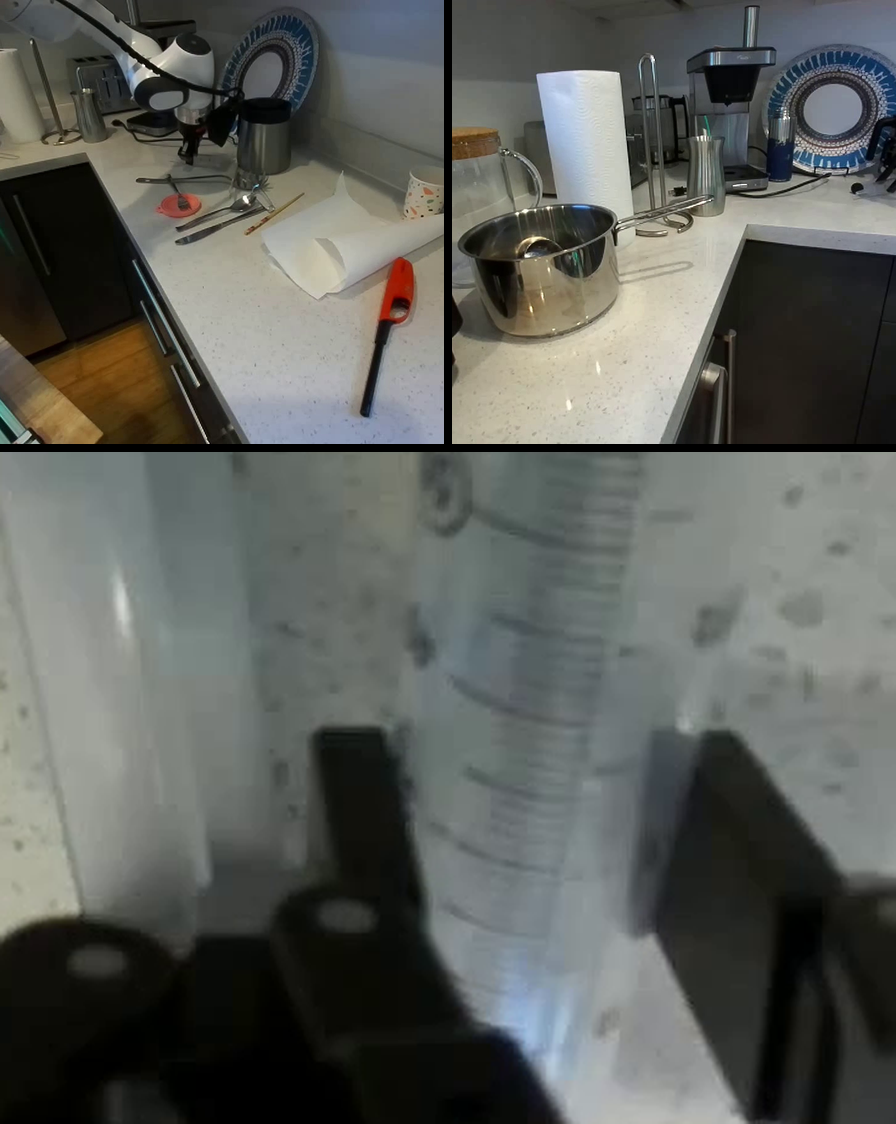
Distance between point <745, 948> and the syringe at pixel <566, 549> please
Report lengths in mm.

37

I need the actual distance from point <53, 1089> to point <195, 756>, not the on-screen one. Report lengths in mm.

109

depth of the syringe at pixel <566, 549>
Report lengths in mm.

149

Checking: how far is point <195, 756> from my camera right now? Report lengths in mm.

209

Guess how far point <809, 1099> is from the lens. Report lengths in mm.

116

Is the camera more than 50 millimeters away from point <745, 948>?

Yes

Find the distance between point <759, 996> and point <443, 720>. Report lengths in mm.

41

